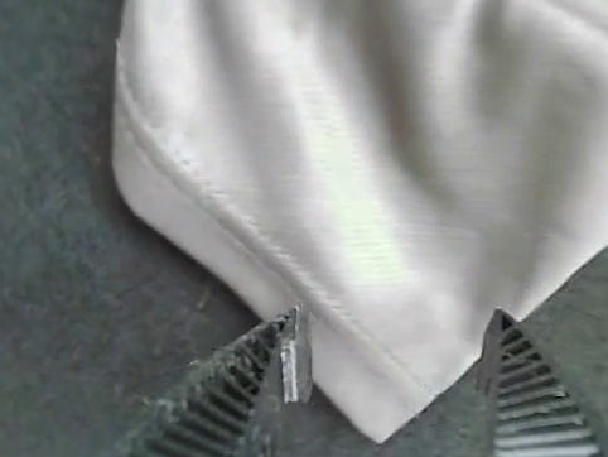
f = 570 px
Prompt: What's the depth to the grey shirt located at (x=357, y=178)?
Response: Roughly 14.2 centimeters

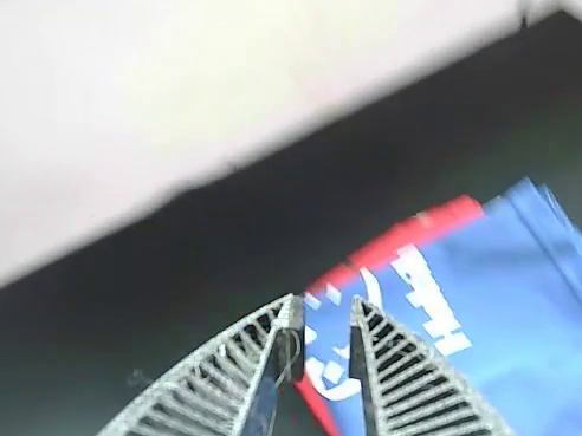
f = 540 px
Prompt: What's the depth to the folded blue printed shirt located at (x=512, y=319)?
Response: Roughly 31.0 centimeters

